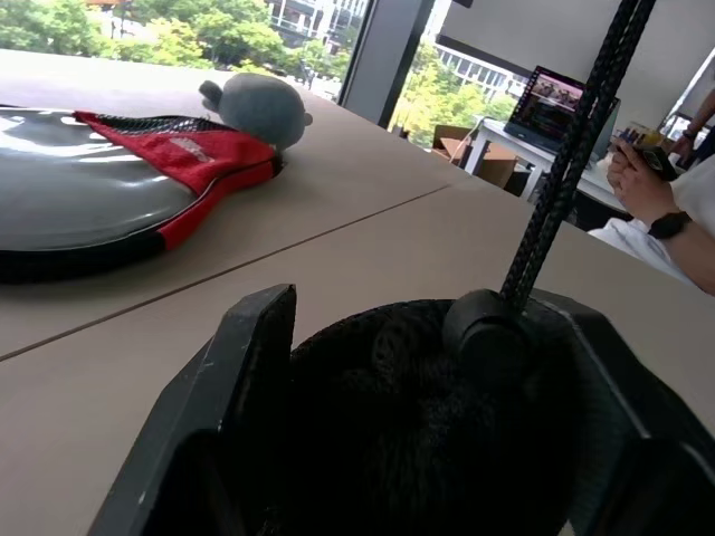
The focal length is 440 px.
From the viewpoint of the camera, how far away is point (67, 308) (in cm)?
19.6

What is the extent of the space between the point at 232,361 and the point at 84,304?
170 mm

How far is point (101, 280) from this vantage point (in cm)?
21.9

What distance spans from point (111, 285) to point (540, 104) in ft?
3.288

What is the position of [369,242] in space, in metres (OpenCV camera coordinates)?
(0.009, -0.019, 0.341)

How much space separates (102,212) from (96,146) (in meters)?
0.085

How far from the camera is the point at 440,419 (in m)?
0.078

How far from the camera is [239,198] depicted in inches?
13.34

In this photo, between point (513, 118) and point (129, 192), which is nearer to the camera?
point (129, 192)

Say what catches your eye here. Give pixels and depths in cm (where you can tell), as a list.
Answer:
- toggle (480, 325): 7.7 cm
- seated person (671, 212): 69.4 cm
- laptop (555, 103)
- bunched fabric (425, 437): 7.7 cm
- thin drawstring cord (569, 156)
- grey plush toy (255, 105): 40.1 cm

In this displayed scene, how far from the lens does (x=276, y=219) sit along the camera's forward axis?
1.078 ft

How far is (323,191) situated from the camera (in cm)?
40.1

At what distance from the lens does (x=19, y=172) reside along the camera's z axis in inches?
9.58

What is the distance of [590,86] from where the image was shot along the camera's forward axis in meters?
0.075

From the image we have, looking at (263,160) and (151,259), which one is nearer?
(151,259)

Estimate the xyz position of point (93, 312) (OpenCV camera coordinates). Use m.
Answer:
(-0.120, 0.020, 0.198)

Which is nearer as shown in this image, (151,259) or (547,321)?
(547,321)

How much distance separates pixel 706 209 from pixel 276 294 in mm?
860
